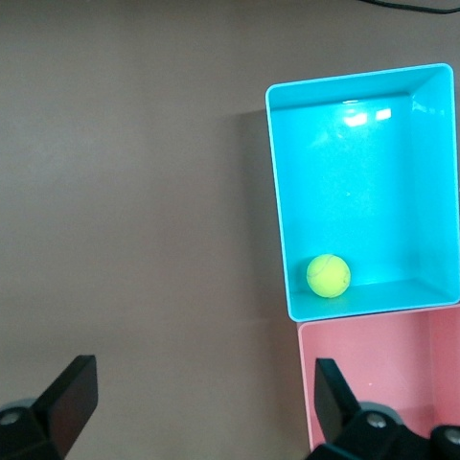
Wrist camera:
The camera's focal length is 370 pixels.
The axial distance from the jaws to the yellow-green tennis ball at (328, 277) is 15.6 inches.
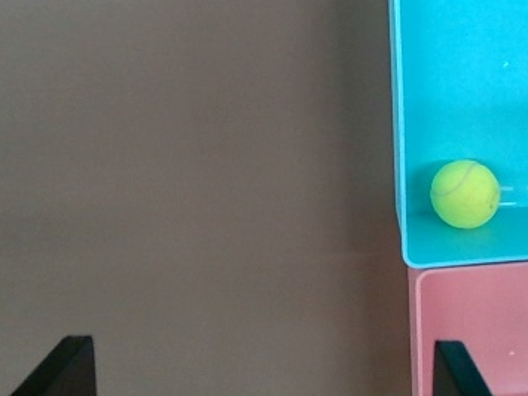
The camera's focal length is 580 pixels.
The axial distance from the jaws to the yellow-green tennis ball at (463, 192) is 15.2 inches.
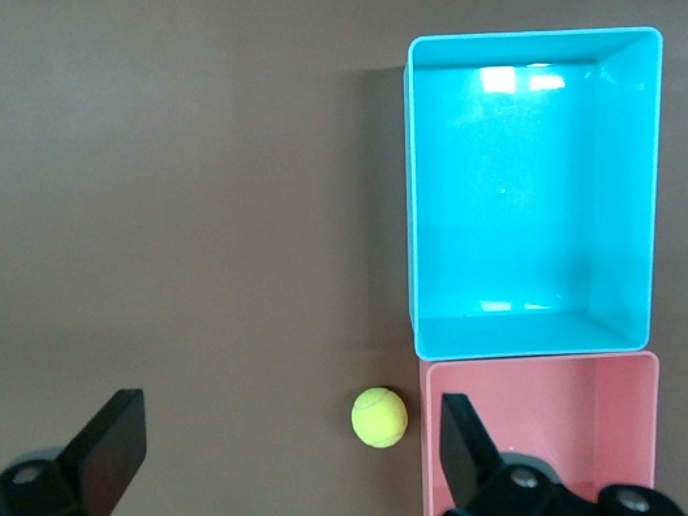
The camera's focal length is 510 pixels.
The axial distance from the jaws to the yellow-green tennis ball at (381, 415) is 15.3 inches.
